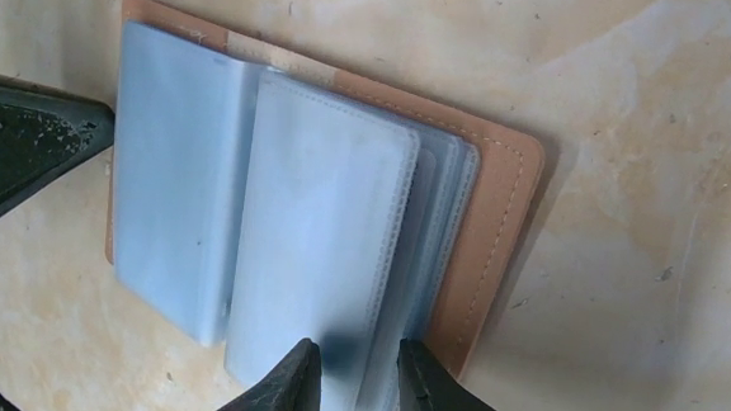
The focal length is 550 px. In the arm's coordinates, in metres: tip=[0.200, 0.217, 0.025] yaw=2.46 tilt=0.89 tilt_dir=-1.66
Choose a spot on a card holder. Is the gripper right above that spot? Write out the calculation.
Card holder: pixel (333, 159)
Going straight down, the gripper lands at: (361, 349)
Gap right in the image ≈ -0.005 m
Gap up in the image ≈ 0.050 m
Image right, in the arm's axes = (cos(yaw), sin(yaw)) = (cos(2.46), sin(2.46)) = (-0.777, 0.630)
Image up, in the arm's axes = (-sin(yaw), cos(yaw)) = (-0.630, -0.777)
Move = gap right × image right + gap up × image up = -0.005 × (-0.777, 0.630) + 0.050 × (-0.630, -0.777) = (-0.028, -0.042) m
New position = tip + move = (0.200, 0.217) + (-0.028, -0.042) = (0.172, 0.175) m
Length of the move = √((-0.028)² + (-0.042)²) = 0.050 m
Lined up (within 0.02 m)? 0.050 ≥ 0.02, so no
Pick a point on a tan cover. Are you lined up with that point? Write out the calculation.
Tan cover: pixel (512, 152)
Going straight down, the gripper lands at: (361, 349)
Gap right in the image ≈ 0.037 m
Gap up in the image ≈ 0.052 m
Image right, in the arm's axes = (cos(yaw), sin(yaw)) = (cos(2.46), sin(2.46)) = (-0.777, 0.630)
Image up, in the arm's axes = (-sin(yaw), cos(yaw)) = (-0.630, -0.777)
Move = gap right × image right + gap up × image up = 0.037 × (-0.777, 0.630) + 0.052 × (-0.630, -0.777) = (-0.062, -0.017) m
New position = tip + move = (0.200, 0.217) + (-0.062, -0.017) = (0.138, 0.200) m
Length of the move = √((-0.062)² + (-0.017)²) = 0.064 m
Lined up (within 0.02 m)? 0.064 ≥ 0.02, so no
